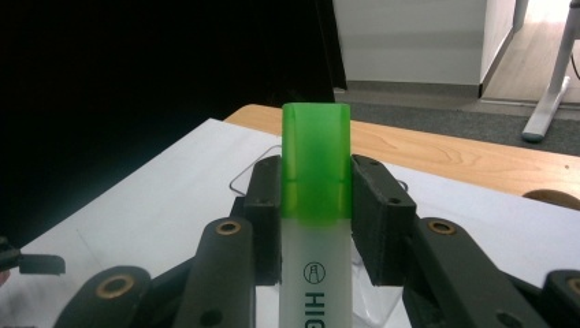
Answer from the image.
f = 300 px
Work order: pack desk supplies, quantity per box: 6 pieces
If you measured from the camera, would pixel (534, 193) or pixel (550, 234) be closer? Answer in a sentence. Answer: Comparing how far pixel (534, 193) and pixel (550, 234) are from the camera, the nearer is pixel (550, 234).
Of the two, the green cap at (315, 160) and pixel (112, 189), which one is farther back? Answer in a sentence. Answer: Of the green cap at (315, 160) and pixel (112, 189), the more remote from the camera is pixel (112, 189).
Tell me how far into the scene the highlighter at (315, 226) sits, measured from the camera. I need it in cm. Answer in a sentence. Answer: The highlighter at (315, 226) appears at a camera distance of 8.8cm.
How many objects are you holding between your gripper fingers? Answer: You are holding one object between your gripper fingers.
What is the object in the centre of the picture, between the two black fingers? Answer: It is a highlighter with a green cap.
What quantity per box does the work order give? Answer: The work order gives 6 pieces per box.
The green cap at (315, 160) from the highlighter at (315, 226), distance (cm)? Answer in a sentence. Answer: The vector from the green cap at (315, 160) to the highlighter at (315, 226) has a length of 2.0cm.
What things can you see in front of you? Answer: I can see a highlighter with a green cap, black gripper fingers, white paper, a wooden tabletop, a grey floor and a light-coloured furniture leg.
